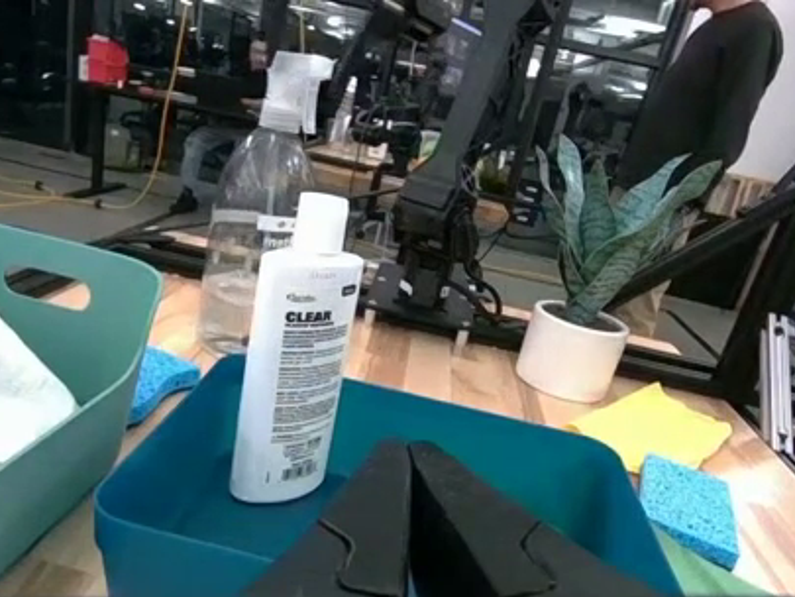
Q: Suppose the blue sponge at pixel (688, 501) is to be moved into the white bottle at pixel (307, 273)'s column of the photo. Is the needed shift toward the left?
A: Yes
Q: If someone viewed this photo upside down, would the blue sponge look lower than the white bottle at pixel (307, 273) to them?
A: No
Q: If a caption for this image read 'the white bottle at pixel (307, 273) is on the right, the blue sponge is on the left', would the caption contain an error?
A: Yes
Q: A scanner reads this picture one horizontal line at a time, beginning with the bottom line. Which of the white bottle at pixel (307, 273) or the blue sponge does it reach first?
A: The blue sponge
